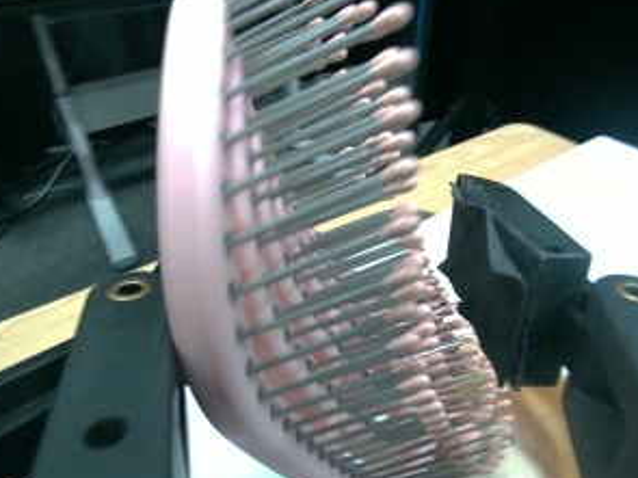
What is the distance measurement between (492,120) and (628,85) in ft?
1.45

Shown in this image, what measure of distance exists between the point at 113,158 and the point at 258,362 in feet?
6.34

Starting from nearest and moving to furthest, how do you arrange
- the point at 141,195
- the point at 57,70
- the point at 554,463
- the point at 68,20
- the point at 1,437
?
the point at 1,437 → the point at 554,463 → the point at 57,70 → the point at 68,20 → the point at 141,195

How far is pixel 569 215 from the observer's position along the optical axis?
386 millimetres

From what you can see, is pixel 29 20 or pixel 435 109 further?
pixel 435 109

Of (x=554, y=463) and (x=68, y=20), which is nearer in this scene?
(x=554, y=463)

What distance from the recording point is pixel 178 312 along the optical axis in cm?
6.9

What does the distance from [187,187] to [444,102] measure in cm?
149.0

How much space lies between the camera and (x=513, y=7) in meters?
1.23

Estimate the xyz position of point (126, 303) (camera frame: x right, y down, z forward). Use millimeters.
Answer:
(-31, 10, 75)

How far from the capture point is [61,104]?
132.8 centimetres

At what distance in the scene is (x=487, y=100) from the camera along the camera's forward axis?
1361 millimetres

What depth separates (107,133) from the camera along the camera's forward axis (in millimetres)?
1814

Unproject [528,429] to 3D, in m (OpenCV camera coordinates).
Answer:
(0.106, 0.096, 0.236)

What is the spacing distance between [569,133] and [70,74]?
147.9 cm

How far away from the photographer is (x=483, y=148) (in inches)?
20.36

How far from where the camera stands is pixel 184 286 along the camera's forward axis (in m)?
0.07

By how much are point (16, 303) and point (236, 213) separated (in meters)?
1.43

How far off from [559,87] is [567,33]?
0.12 m

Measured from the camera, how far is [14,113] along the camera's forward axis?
1395 millimetres

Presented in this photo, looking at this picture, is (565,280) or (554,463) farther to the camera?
(554,463)

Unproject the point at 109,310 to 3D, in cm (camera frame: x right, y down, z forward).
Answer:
(-3.3, 1.1, 7.3)

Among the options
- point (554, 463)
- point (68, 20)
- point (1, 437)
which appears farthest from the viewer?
point (68, 20)
